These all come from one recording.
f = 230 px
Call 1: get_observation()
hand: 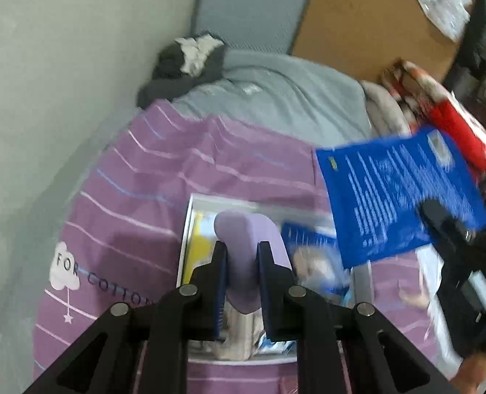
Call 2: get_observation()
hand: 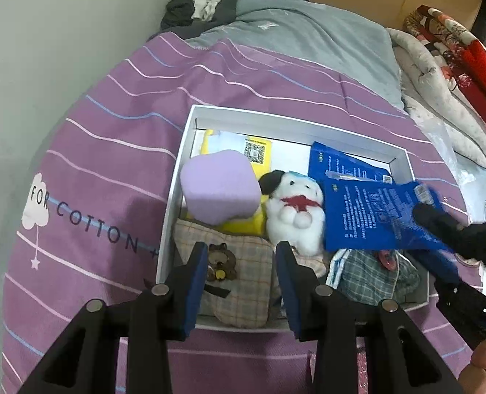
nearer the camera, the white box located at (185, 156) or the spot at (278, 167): the white box located at (185, 156)
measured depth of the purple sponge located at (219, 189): 178 mm
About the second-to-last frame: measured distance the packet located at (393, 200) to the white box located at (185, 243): 206 mm
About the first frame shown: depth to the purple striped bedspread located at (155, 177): 290 mm
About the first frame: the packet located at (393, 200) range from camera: 127 mm
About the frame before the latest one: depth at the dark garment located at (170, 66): 600 mm
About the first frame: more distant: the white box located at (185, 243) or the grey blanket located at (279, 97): the grey blanket
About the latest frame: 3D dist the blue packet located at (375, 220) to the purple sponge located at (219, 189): 135 mm
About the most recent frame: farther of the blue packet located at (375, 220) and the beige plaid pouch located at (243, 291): the blue packet
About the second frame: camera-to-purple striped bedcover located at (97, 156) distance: 180 mm
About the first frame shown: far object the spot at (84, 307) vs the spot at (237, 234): the spot at (84, 307)
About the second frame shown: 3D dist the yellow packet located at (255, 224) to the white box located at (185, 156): 84 mm
